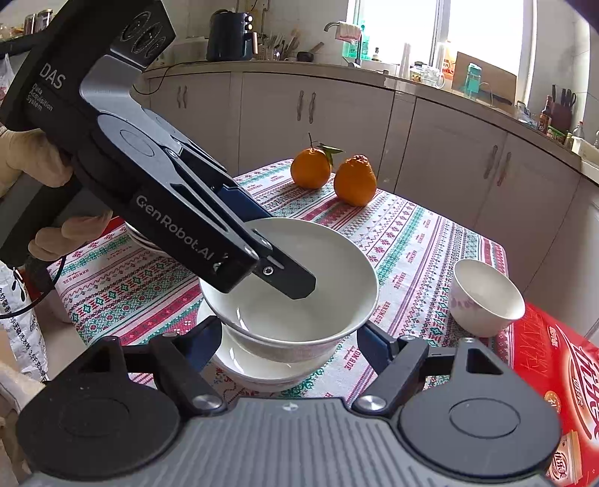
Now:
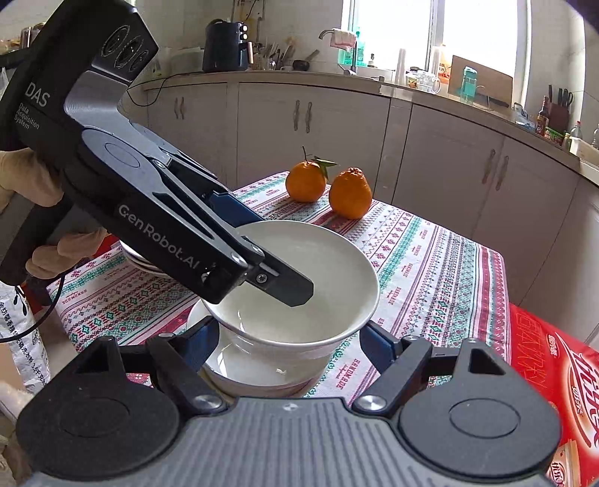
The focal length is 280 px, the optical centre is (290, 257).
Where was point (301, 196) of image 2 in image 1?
[306, 182]
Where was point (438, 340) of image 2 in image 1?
[444, 325]
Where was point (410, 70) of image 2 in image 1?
[414, 65]
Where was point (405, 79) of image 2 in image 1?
[409, 74]
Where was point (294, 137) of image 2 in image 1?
[297, 127]
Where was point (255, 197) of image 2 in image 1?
[260, 182]
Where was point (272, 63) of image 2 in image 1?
[276, 53]
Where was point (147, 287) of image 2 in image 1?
[151, 267]
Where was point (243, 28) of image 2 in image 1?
[249, 19]
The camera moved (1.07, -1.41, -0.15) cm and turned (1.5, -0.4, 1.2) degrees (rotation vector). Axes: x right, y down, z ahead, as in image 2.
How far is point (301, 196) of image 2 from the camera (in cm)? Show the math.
Match in image 1: (306, 182)
Lens distortion: small
Corrected for the turn = (306, 182) rotated by (-1.5, 0.4, -1.2) degrees = (306, 189)
Shift in y = 189 − 196 = -7 px, too small to triangulate
Depth ≈ 53.2 cm
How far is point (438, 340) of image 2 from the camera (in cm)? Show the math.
Match in image 1: (444, 325)
Lens distortion: too large to triangulate
Depth ≈ 28.5 cm
